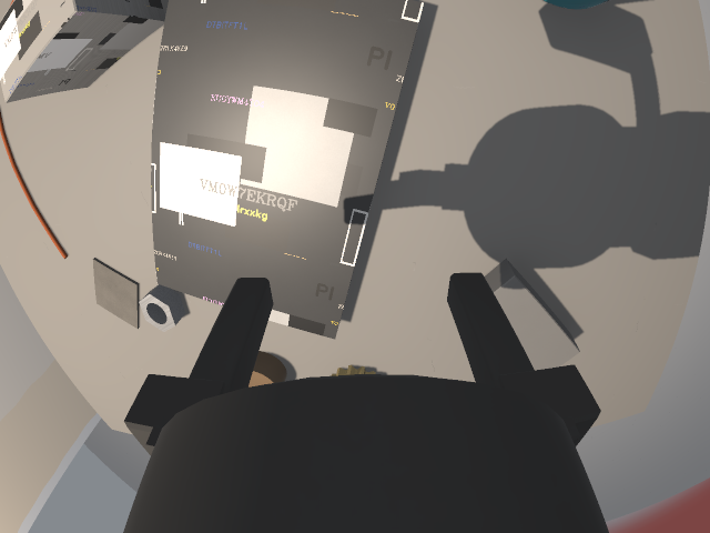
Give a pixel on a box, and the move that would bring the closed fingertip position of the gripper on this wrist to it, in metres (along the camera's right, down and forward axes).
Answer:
[69, 41], offset (-0.146, -0.122, -0.022)

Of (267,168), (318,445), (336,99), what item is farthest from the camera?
(267,168)

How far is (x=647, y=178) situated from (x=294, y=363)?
0.29 m

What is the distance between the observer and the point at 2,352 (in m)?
0.30

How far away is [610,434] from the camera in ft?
5.37

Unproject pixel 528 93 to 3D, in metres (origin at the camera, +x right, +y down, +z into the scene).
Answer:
(0.091, -0.091, 0.148)

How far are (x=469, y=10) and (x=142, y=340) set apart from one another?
362 mm

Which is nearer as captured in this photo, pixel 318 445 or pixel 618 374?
pixel 318 445

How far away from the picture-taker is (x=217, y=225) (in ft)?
0.62

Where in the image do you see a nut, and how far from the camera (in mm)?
(169, 304), 230 mm

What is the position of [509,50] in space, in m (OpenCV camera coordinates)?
(0.079, -0.111, 0.139)

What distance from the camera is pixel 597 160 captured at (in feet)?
0.51

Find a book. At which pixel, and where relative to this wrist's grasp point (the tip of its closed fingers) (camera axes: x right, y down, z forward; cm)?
(273, 144), offset (-4.3, -7.0, 3.9)

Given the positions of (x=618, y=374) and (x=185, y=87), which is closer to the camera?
(x=185, y=87)

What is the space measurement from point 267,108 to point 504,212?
140mm

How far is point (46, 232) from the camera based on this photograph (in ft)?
0.79

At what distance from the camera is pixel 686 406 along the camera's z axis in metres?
1.47

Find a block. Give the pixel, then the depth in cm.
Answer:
[531,319], 18.8 cm

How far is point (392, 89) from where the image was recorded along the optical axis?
0.14 meters

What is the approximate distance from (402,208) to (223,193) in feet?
0.33

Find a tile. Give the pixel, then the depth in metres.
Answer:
(117,292), 0.253 metres

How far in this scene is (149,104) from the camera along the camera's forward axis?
0.17 metres
